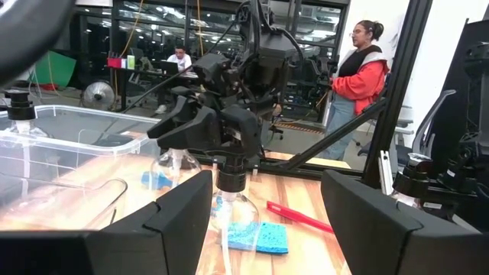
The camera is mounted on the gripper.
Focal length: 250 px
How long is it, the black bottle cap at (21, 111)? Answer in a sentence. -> Measured along its longest side, the black bottle cap at (21, 111) is about 4.0 centimeters.
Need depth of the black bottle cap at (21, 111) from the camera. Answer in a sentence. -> The camera sees the black bottle cap at (21, 111) at a depth of 33.6 centimeters.
